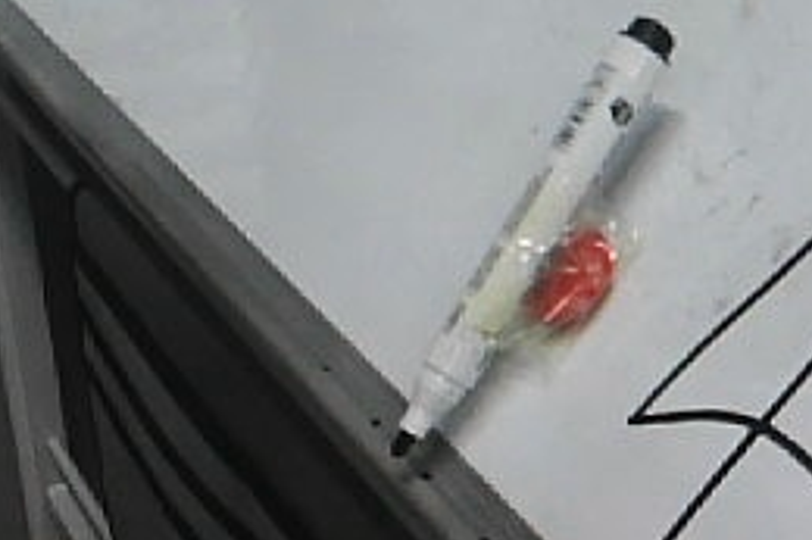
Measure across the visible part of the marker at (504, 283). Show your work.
Real size ≈ 12.9 cm
Edges: (405, 453), (657, 25)
Size in the image = sqrt((657 - 405)^2 + (453 - 25)^2) = 497 px
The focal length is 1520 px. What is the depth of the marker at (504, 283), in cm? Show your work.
Depth = focal length * real size / size in the image = 1520 * 12.9 / 497 = 39.5 cm
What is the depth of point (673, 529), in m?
0.35
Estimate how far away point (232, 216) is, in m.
0.52
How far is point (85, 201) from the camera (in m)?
0.63
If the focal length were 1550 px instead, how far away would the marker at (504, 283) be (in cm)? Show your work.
Depth = focal length * real size / size in the image = 1550 * 12.9 / 497 = 40.2 cm
